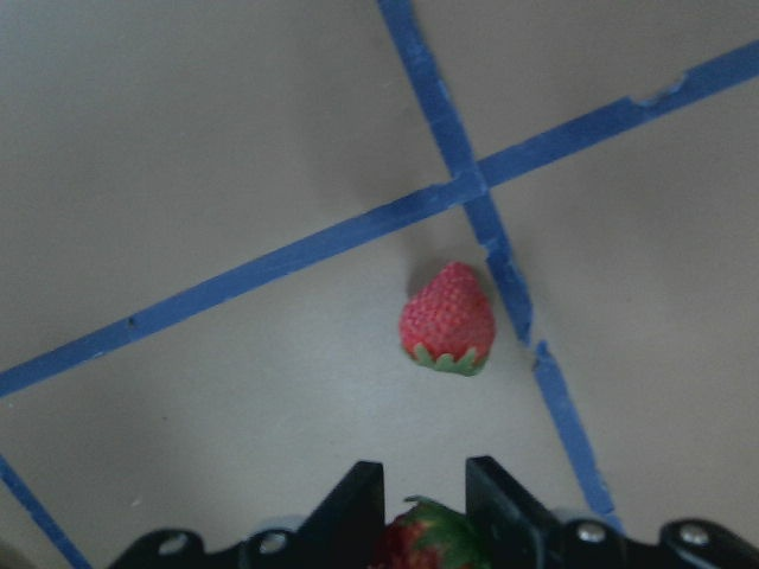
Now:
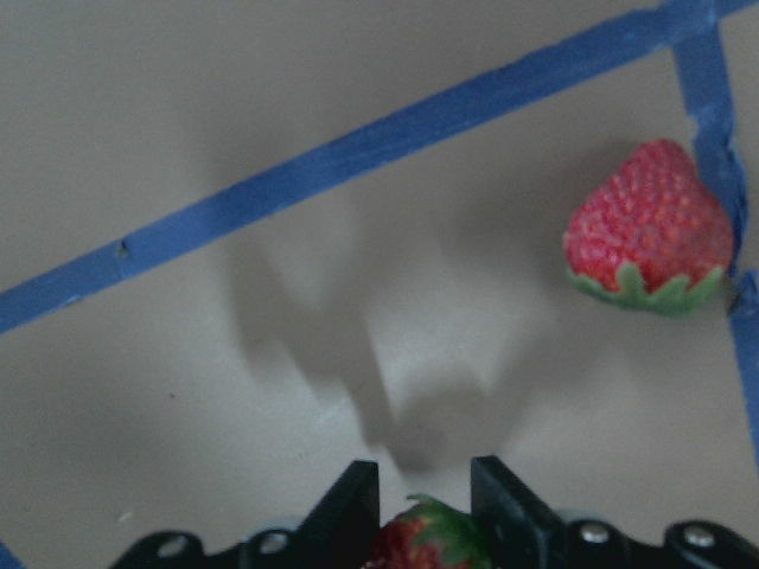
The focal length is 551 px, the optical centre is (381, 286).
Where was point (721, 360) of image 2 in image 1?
[531, 401]
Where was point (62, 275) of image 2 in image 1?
[93, 339]
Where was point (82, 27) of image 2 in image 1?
[105, 194]
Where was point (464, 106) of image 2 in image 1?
[336, 239]
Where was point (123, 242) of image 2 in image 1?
[131, 318]
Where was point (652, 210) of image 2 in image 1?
[434, 312]
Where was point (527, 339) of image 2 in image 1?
[395, 384]
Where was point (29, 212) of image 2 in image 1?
[73, 300]
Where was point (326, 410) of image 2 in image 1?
[266, 430]
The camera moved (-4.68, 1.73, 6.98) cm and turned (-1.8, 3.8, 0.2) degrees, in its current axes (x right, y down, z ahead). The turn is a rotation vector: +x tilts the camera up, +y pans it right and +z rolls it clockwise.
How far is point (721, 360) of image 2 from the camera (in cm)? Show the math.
In image 1: (531, 401)
Lens distortion: small
Without the rotation = (531, 401) rotated by (1.8, -3.8, -0.2) degrees = (492, 381)
Disparity in x = 492 − 721 = -229 px
Pixels from centre = 492 − 381 = 111 px
Depth = (focal length × move right − pixels from centre × move ahead) / disparity = (551 × (-4.68) − 111 × 6.98) / (-229) = (-2578.68 − 774.78) / (-229) = -3353.46 / (-229) = 14.6 cm
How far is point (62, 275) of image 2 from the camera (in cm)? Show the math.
In image 1: (93, 339)
Lens distortion: small
Without the rotation = (93, 339) rotated by (1.8, -3.8, -0.2) degrees = (46, 324)
Disparity in y = 324 − 275 = 49 px
Pixels from centre = 324 − 286 = 38 px
Depth = (focal length × move down − pixels from centre × move ahead) / disparity = (551 × 1.73 − 38 × 6.98) / 49 = (953.23 − 265.24) / 49 = 687.99 / 49 = 14.0 cm
